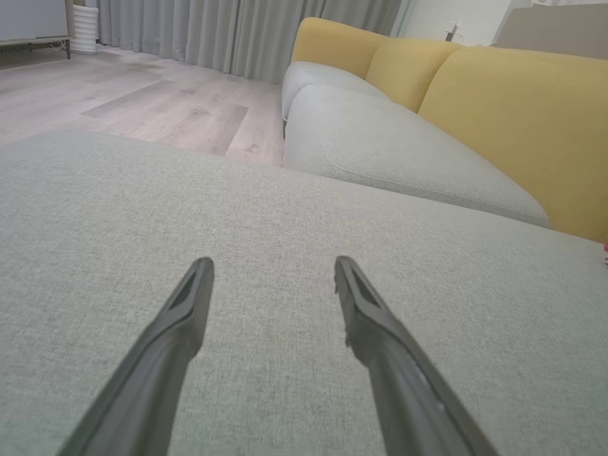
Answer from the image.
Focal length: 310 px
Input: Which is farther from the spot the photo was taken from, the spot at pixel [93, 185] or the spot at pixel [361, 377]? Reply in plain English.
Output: That's the spot at pixel [93, 185].
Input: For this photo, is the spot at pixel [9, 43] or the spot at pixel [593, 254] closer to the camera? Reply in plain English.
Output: Going with the spot at pixel [593, 254].
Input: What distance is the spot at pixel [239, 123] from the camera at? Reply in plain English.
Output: Close to 73.6 in.
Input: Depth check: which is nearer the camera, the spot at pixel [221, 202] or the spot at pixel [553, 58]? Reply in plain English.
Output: The spot at pixel [221, 202] is closer.
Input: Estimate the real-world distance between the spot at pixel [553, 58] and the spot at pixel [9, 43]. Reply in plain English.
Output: The distance is about 104.0 in.
